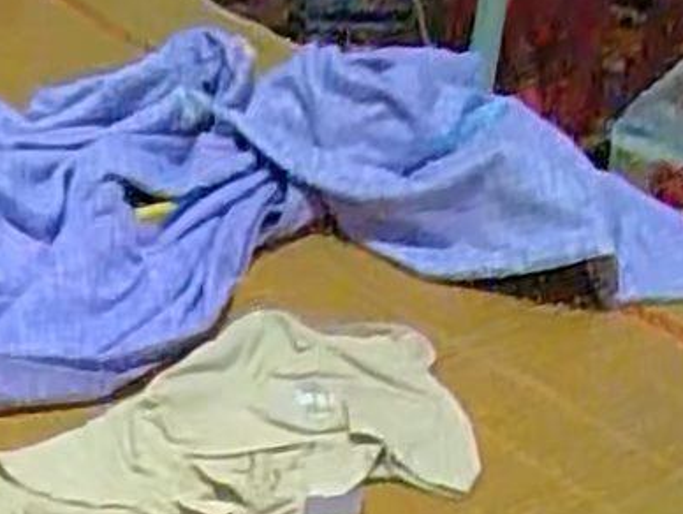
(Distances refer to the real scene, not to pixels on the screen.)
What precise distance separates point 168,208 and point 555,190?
0.29 metres

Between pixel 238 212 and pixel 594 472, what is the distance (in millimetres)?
357

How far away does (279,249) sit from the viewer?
100.8 centimetres

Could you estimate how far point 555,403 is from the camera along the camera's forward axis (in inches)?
33.93

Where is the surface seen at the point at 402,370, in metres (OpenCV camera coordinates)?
(0.039, 0.075, 0.859)

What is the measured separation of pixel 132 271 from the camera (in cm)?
90.3

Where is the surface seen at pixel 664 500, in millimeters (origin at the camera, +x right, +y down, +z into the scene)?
(190, 145, 783)

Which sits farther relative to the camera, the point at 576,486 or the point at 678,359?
the point at 678,359

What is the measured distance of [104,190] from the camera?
3.151 ft

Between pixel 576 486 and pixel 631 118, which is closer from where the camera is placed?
pixel 576 486

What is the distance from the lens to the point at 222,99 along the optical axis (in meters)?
1.15

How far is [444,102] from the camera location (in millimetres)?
1055

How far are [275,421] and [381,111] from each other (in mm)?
350

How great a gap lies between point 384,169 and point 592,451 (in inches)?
12.66

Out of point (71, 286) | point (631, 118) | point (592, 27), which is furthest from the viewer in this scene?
point (592, 27)

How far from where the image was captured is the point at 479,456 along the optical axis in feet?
2.61

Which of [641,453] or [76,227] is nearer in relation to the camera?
[641,453]

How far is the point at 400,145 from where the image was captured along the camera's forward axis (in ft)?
3.45

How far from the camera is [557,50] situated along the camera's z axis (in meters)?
2.08

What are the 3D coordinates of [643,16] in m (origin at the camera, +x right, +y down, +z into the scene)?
(0.425, -0.338, 1.951)

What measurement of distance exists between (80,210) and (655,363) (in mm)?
416

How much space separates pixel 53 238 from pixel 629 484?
42.0 cm

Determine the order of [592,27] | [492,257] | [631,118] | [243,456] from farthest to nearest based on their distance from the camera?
1. [592,27]
2. [631,118]
3. [492,257]
4. [243,456]
